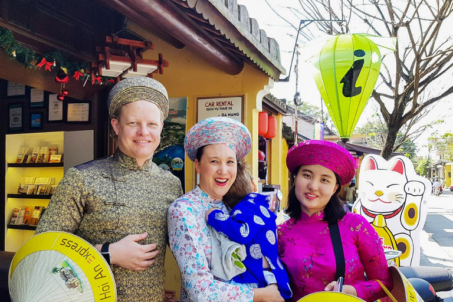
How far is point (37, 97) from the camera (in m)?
4.645
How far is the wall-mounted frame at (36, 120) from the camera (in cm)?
465.2
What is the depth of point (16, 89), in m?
4.855
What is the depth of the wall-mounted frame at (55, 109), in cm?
449.2
